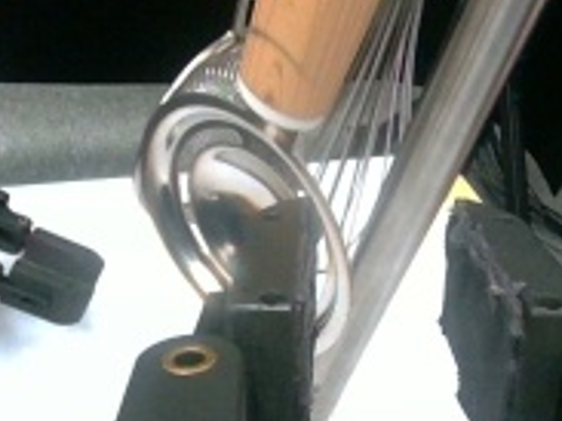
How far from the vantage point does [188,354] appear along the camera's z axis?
2.80 inches

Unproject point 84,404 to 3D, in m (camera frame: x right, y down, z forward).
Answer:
(-0.109, 0.108, 0.374)

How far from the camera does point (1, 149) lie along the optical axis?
1253mm

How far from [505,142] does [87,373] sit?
130.1cm

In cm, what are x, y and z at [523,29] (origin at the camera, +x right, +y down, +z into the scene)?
(5.7, -4.2, 15.4)

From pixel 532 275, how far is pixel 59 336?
1.201ft

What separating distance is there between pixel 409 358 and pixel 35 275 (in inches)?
9.78

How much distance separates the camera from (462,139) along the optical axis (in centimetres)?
17.1

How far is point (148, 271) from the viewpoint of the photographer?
0.450 meters

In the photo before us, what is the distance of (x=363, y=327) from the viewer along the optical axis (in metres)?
0.230

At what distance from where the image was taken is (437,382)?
43.7 cm

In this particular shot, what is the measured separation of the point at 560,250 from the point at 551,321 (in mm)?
1638

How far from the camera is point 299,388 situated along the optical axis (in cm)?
7.6

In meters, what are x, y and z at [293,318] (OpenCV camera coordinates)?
(0.001, 0.012, 0.074)

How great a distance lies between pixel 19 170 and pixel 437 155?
1159mm

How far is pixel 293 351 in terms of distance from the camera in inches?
2.93

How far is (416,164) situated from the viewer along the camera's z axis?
0.181m

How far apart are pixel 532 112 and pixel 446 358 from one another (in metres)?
1.192
